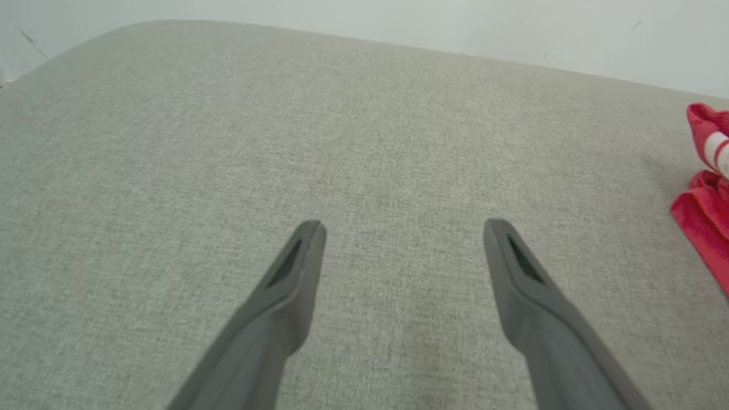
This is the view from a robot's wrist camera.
- the spot at [274, 319] distance to camera: 8 cm
- camera-to-spot at [341, 262] distance: 18 cm
- distance between the spot at [341, 262] and the spot at [581, 100]: 24 cm
- camera depth of the spot at [172, 320]: 16 cm
- camera range to the spot at [581, 100]: 30 cm
